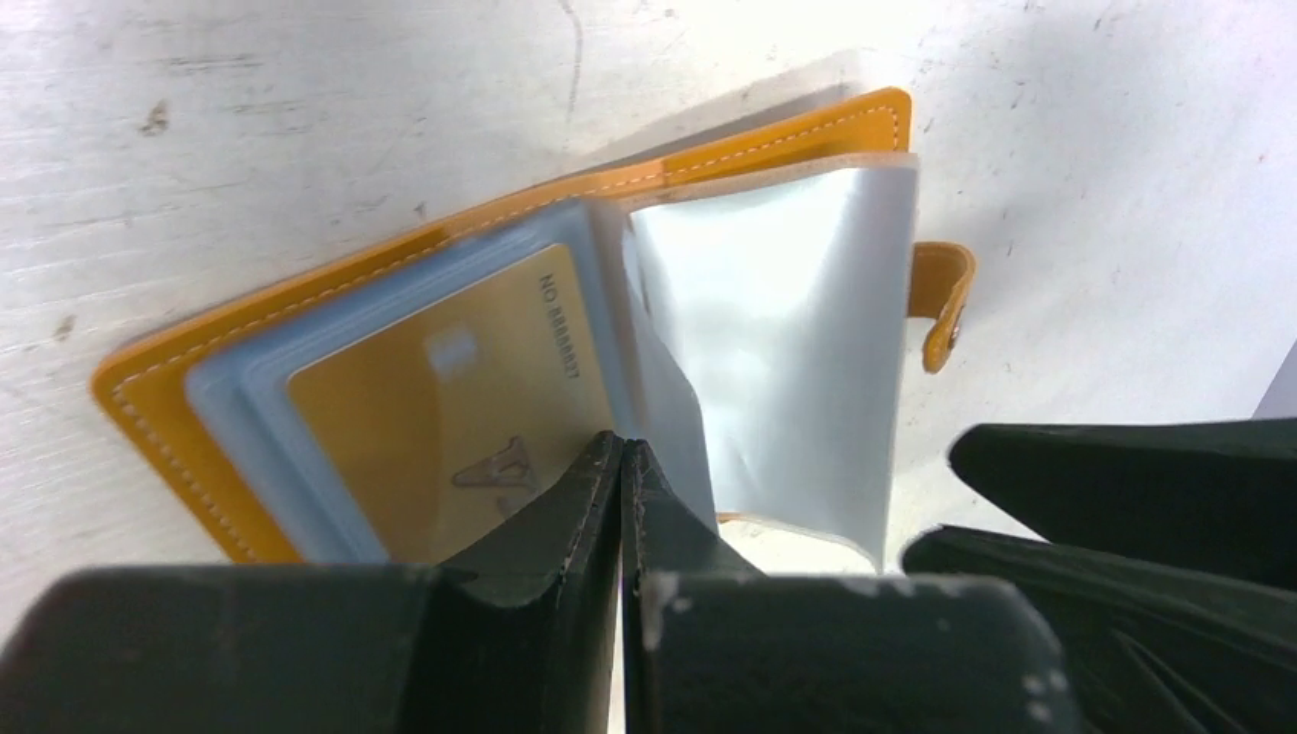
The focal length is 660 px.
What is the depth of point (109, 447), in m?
0.11
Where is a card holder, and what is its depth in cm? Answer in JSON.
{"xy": [136, 383], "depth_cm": 10.3}
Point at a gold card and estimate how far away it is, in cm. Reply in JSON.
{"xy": [451, 409], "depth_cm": 12.6}
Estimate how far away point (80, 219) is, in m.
0.09
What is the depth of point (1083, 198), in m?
0.23
